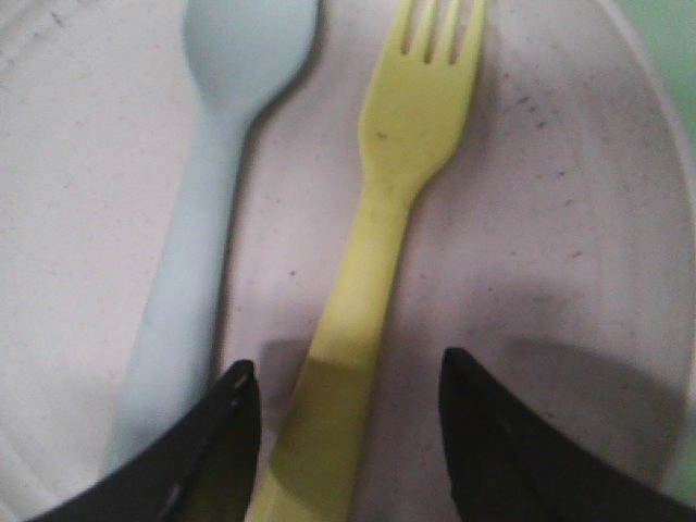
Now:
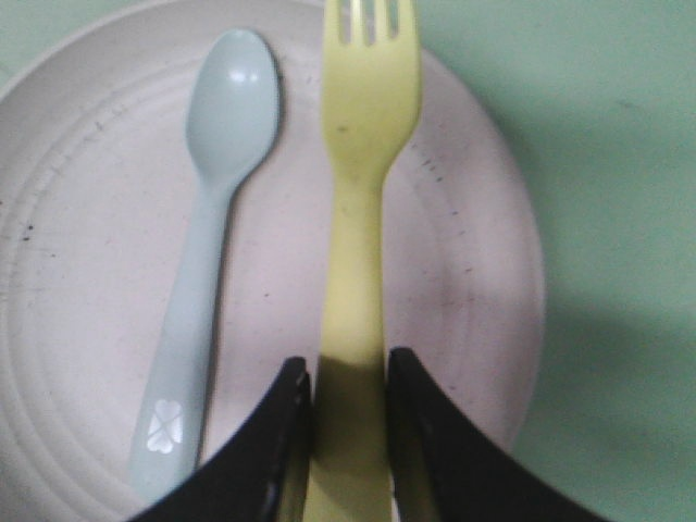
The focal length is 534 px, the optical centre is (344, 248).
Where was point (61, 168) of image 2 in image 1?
[1, 76]
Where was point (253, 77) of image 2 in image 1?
out of view
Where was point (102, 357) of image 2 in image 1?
[58, 347]
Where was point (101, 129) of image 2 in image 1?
[60, 24]
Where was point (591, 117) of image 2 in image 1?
out of view
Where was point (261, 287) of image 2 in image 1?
[282, 261]
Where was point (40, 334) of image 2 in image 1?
out of view
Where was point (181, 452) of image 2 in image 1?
hidden
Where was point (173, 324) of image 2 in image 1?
[160, 307]
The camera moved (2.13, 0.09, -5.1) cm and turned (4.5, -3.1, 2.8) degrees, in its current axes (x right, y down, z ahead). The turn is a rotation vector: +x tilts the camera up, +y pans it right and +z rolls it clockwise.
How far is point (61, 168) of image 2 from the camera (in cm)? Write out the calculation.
In image 1: (1, 76)
Lens distortion: small
With the camera's turn undone = (1, 76) rotated by (-4.5, 3.1, -2.8) degrees = (40, 141)
Shift in y = 141 - 168 = -27 px
Pixels from centre = 141 - 248 = -107 px
Depth = (focal length · move down - pixels from centre · move ahead) / shift = (534 · 0.09 - (-107) · (-5.1)) / (-27) = (48.06 - 545.7) / (-27) = -497.64 / (-27) = 18.4 cm
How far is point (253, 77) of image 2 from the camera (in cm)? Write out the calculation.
In image 1: out of view, so can't triangulate
Depth ≈ 18.6 cm
